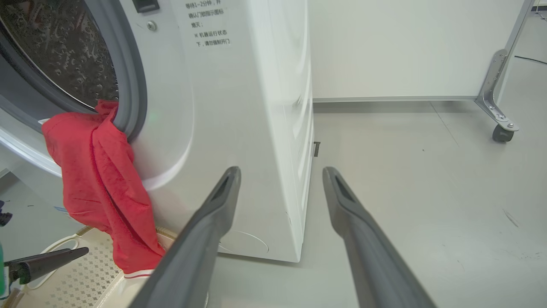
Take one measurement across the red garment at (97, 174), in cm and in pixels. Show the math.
True span ≈ 23.9 cm
Endpoints: (77, 112), (131, 273)
Span in the image = sqrt((131 - 77)^2 + (273 - 112)^2) = 170 px
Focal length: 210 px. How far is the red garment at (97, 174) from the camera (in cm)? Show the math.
Depth = focal length * true span / span in the image = 210 * 23.9 / 170 = 29.5 cm
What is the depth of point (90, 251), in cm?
36.7
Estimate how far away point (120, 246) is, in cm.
29.8
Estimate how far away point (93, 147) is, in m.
0.250
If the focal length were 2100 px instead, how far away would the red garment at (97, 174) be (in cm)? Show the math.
Depth = focal length * true span / span in the image = 2100 * 23.9 / 170 = 295.2 cm
